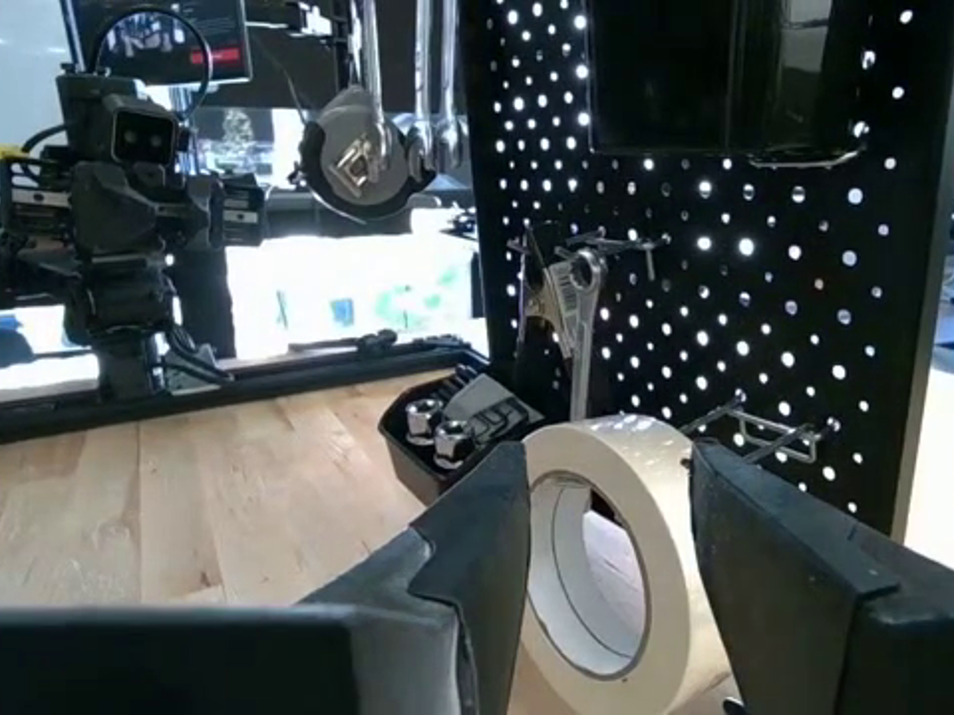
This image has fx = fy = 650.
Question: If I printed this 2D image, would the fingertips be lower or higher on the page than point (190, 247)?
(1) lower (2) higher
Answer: 1

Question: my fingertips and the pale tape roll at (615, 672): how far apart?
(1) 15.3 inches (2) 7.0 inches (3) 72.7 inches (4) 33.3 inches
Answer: 2

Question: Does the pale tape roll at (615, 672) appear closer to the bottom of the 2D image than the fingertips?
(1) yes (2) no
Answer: 1

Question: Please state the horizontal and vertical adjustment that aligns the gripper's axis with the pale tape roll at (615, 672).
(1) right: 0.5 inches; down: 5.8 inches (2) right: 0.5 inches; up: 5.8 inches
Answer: 1

